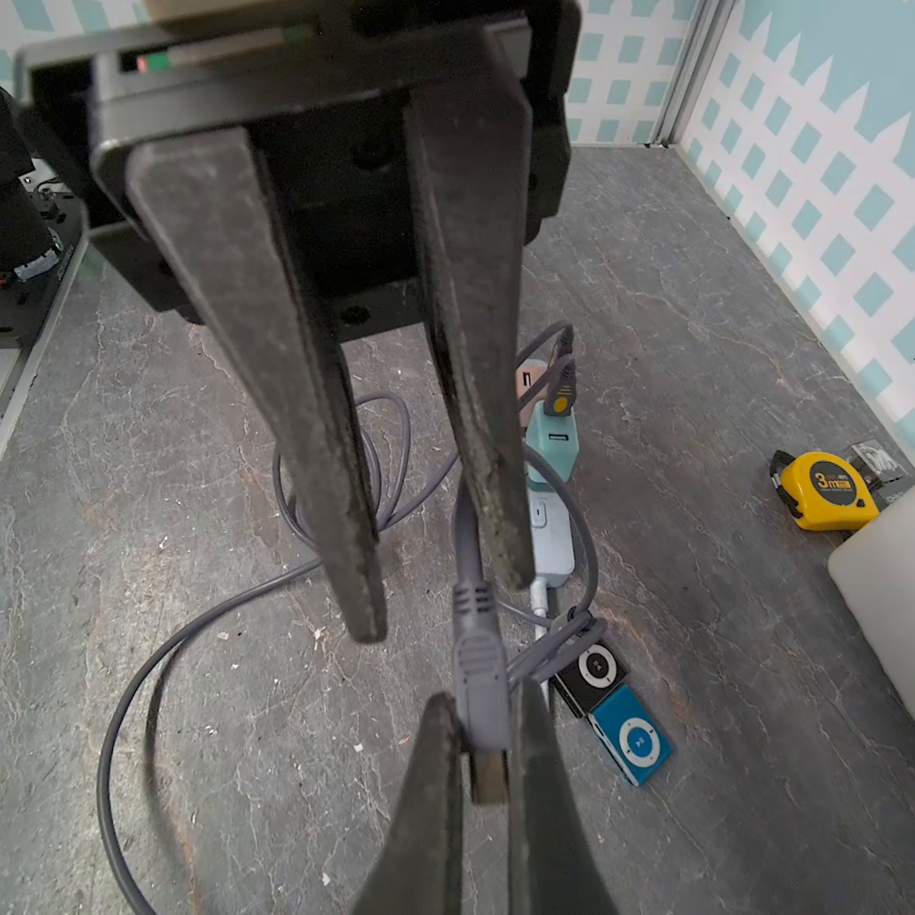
distance camera the grey USB plug seen at (480,680)
Roughly is fine.
9 cm

